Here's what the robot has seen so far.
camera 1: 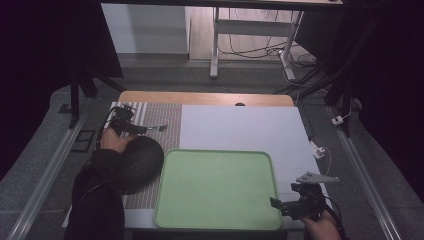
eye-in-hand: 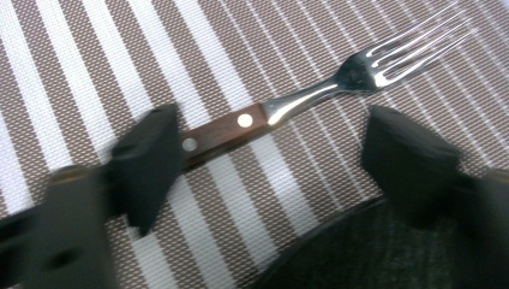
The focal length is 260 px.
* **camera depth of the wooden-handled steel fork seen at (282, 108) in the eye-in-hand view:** 12.5 cm
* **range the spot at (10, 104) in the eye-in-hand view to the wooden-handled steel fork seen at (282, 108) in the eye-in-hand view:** 12.9 cm
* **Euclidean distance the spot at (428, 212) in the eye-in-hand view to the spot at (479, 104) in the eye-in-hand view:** 9.8 cm
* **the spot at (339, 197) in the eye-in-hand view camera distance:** 11.9 cm
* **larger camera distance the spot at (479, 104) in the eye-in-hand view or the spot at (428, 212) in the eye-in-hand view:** The spot at (479, 104) in the eye-in-hand view
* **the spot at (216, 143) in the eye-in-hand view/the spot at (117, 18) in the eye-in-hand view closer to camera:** The spot at (216, 143) in the eye-in-hand view
